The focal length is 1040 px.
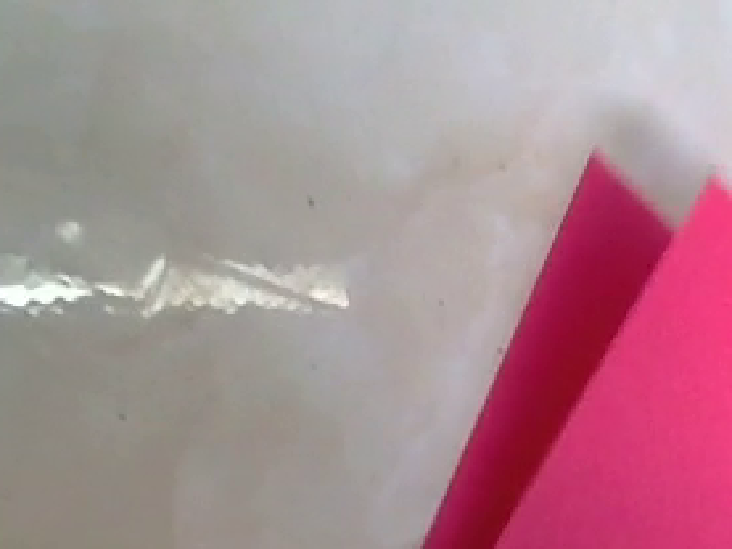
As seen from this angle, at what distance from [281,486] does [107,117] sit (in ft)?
0.107

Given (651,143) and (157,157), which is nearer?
(157,157)

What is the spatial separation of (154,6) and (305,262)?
0.073ft

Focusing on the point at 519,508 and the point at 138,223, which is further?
the point at 519,508

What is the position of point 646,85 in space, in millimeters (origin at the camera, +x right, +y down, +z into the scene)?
(29, -20, 110)

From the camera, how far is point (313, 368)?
0.088 m

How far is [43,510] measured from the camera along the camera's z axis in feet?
0.247

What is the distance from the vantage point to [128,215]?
7.8cm

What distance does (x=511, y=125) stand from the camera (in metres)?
0.099

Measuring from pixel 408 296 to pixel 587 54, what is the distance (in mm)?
32

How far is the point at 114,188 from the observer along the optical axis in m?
0.077

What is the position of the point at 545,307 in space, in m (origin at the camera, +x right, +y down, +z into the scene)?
(0.018, 0.003, 0.104)

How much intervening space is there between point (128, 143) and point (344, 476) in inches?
1.33

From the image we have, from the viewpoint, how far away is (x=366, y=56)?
3.50 inches

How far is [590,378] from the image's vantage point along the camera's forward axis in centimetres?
10.9

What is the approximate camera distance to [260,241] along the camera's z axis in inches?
3.32

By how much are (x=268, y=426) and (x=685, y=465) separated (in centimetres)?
5.5

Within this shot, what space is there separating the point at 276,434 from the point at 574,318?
37mm

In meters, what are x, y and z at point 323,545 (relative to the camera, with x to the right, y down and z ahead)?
(-0.004, 0.024, 0.090)

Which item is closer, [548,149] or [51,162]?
[51,162]

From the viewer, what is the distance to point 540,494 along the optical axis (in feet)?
0.342
